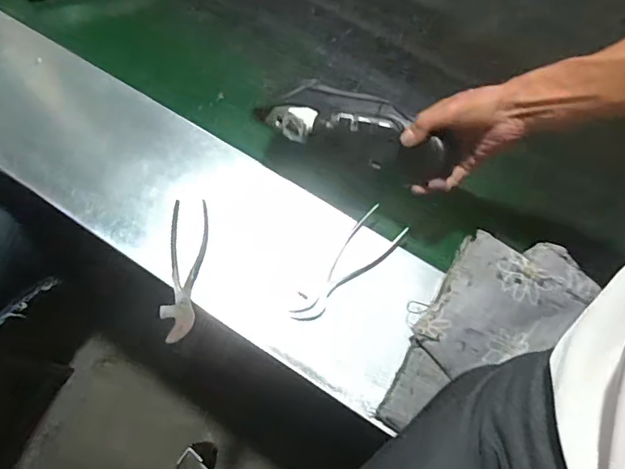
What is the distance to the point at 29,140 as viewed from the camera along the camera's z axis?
74.1 cm

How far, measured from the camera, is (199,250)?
2.198 ft

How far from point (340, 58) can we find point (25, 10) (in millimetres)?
571

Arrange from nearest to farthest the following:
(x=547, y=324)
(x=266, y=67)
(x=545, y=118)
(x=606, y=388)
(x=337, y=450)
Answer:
(x=606, y=388) → (x=545, y=118) → (x=547, y=324) → (x=266, y=67) → (x=337, y=450)

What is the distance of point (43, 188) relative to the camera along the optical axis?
0.701 m

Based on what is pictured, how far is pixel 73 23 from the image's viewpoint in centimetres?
84.4

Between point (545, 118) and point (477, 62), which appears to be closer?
point (545, 118)

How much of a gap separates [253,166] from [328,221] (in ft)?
0.461

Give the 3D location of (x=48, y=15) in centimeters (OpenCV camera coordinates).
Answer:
(-47.4, -39.3, 85.7)

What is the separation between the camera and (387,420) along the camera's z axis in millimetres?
588

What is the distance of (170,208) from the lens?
694mm

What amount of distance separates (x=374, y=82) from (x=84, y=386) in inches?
41.91

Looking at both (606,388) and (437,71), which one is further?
(437,71)

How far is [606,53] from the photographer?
1.559 feet

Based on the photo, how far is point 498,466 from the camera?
46.5cm

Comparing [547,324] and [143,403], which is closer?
[547,324]

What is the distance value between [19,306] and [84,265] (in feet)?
0.498

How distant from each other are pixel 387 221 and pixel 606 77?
327 millimetres

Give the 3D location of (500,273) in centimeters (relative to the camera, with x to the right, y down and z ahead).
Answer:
(22.2, 4.6, 59.2)

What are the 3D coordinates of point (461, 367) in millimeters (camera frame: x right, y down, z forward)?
(178, 160, 598)

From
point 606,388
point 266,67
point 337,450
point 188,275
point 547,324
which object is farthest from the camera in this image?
point 337,450

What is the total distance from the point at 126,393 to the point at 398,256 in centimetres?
96.4

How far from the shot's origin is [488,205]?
776 mm
